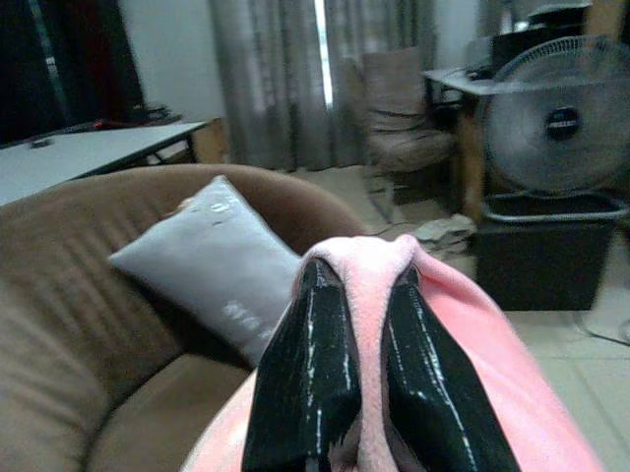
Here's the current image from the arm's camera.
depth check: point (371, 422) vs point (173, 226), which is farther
point (173, 226)
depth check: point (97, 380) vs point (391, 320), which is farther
point (97, 380)
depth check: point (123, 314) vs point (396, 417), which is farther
point (123, 314)
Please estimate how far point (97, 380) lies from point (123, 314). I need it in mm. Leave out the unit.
114
